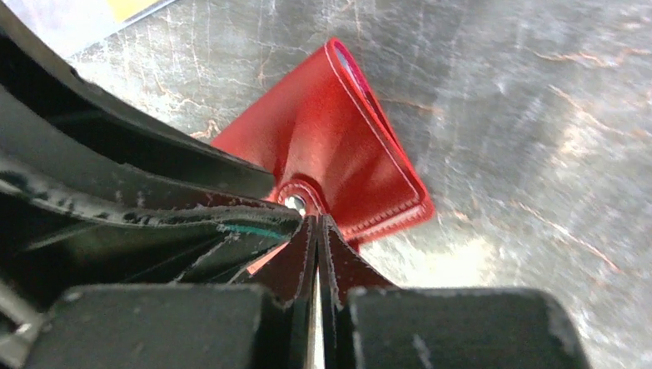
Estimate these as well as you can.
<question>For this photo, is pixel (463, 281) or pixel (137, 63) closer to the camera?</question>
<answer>pixel (463, 281)</answer>
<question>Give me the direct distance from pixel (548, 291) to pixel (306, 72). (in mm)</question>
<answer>127</answer>
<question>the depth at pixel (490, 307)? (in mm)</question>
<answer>33</answer>
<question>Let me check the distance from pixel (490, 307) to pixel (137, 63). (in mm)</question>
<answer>220</answer>
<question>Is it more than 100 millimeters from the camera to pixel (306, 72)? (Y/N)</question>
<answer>Y</answer>
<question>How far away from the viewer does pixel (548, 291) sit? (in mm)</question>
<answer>139</answer>
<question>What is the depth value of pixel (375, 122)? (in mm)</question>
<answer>134</answer>
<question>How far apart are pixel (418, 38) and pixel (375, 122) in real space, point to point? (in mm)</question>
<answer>33</answer>
